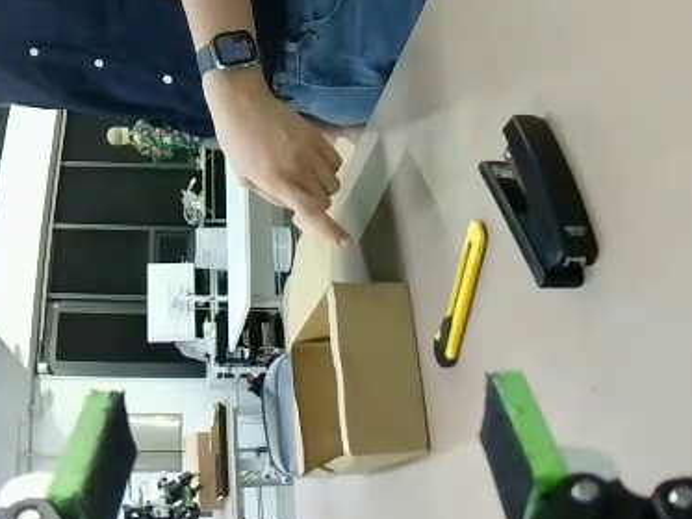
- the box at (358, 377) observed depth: 66.3 cm
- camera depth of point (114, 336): 622.2 cm
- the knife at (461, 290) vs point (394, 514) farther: point (394, 514)
